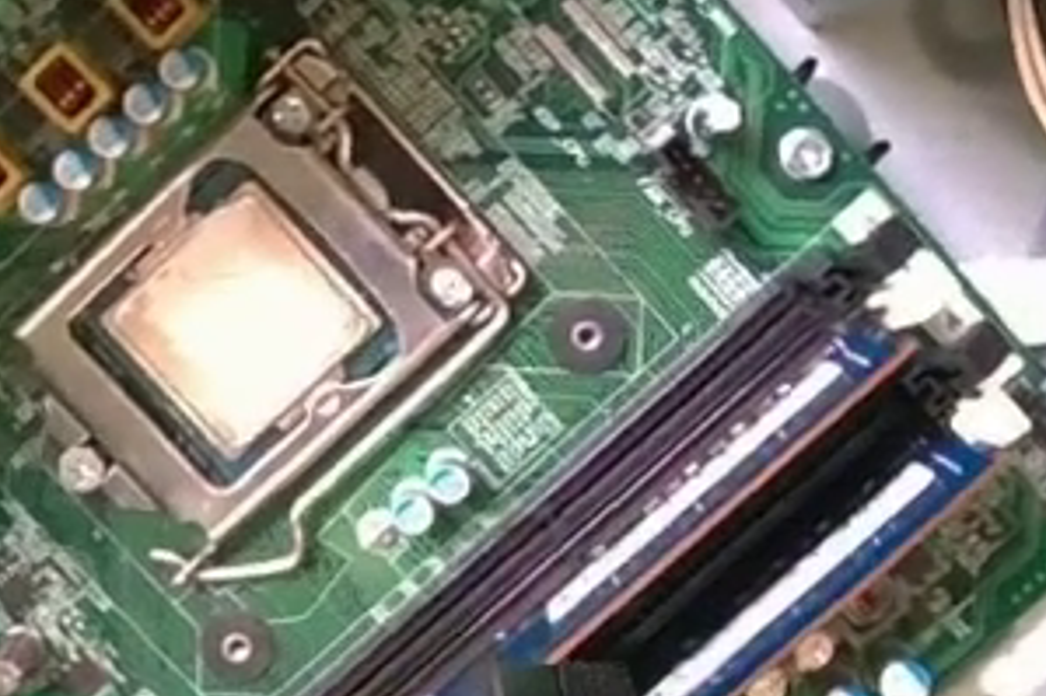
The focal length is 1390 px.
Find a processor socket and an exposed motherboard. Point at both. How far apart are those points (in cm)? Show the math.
Processor socket: at (295, 295), depth ≈ 21.1 cm
Exposed motherboard: at (204, 274), depth ≈ 21.1 cm
Offset in the image plane ≈ 1.4 cm
Depth offset = 21.1 - 21.1 = 0.0 cm
Distance = √(offset in the image plane² + depth offset²) = √(1.4² + 0.0²) = 1.4 cm
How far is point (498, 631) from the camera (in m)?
0.206
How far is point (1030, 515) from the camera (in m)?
0.218
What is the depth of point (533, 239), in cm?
21.4
